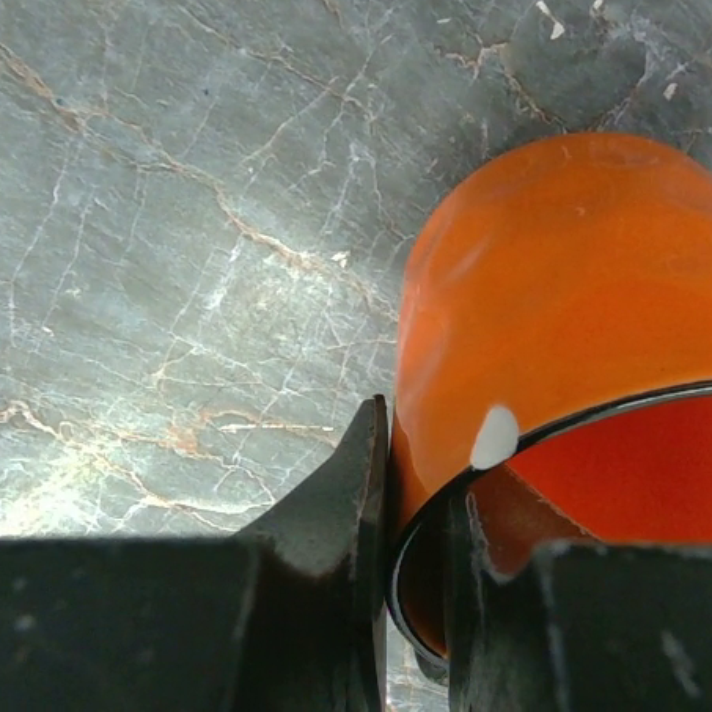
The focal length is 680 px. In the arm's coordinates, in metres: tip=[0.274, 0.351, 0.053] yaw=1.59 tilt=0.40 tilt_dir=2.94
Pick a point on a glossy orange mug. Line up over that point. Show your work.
Glossy orange mug: at (657, 401)
Spot straight below the gripper: (405, 322)
Gap right in the picture ~ 0.025 m
Gap up in the picture ~ 0.040 m (as if seen from straight overhead; perspective puts the point's pixel below the landing spot)
Picture right, in the arm's axes = (cos(yaw), sin(yaw)) = (cos(1.59), sin(1.59)) = (-0.019, 1.000)
Picture up, in the arm's axes = (-sin(yaw), cos(yaw)) = (-1.000, -0.019)
Move = gap right * picture right + gap up * picture up = 0.025 * (-0.019, 1.000) + 0.040 * (-1.000, -0.019) = (-0.040, 0.024) m
Target = tip + move = (0.274, 0.351) + (-0.040, 0.024) = (0.234, 0.375) m
Distance to move = sqrt((-0.040)**2 + 0.024**2) = 0.047 m
Lined up to begin with (within 0.02 m)? 0.047 >= 0.02, so no
